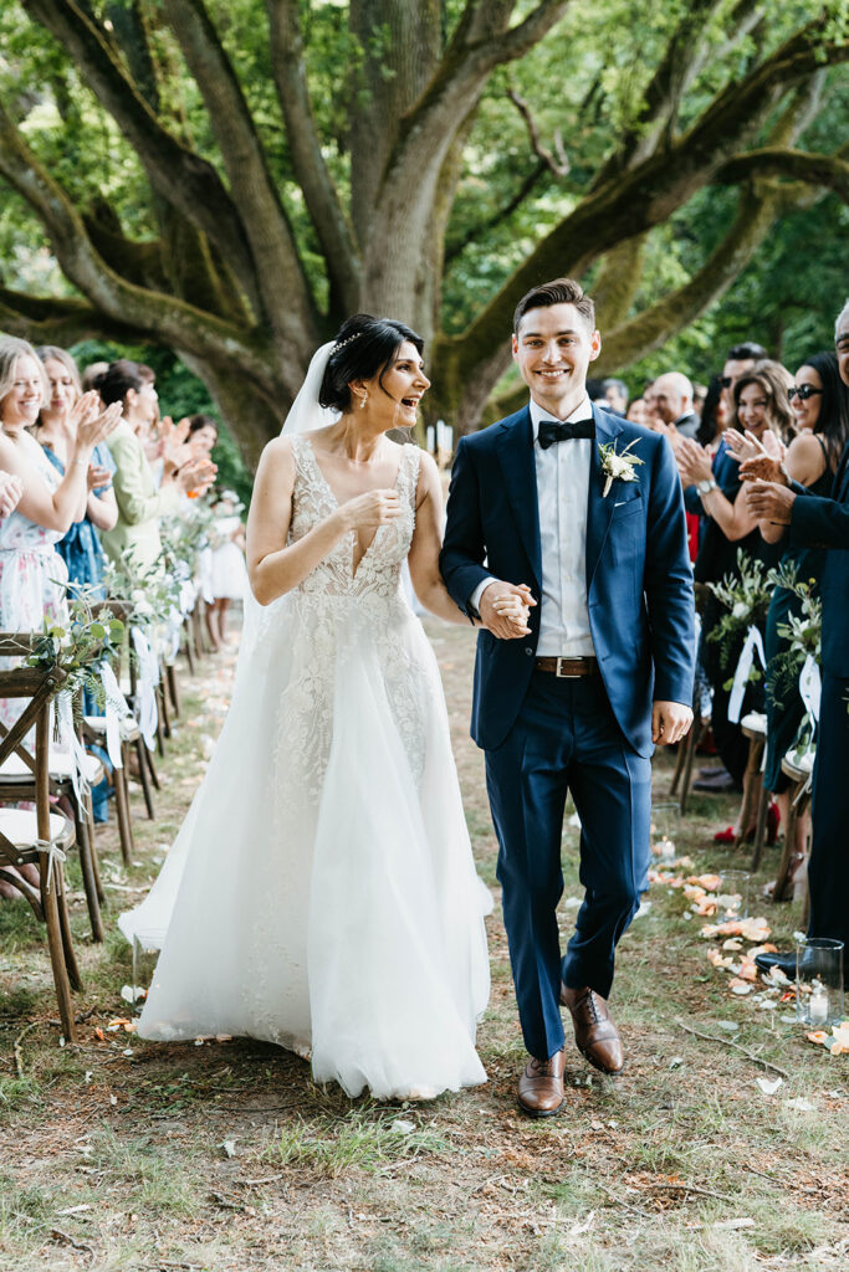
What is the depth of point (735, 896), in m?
5.258
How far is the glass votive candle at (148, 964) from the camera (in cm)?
439.8
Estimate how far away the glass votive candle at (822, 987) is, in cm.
405.9
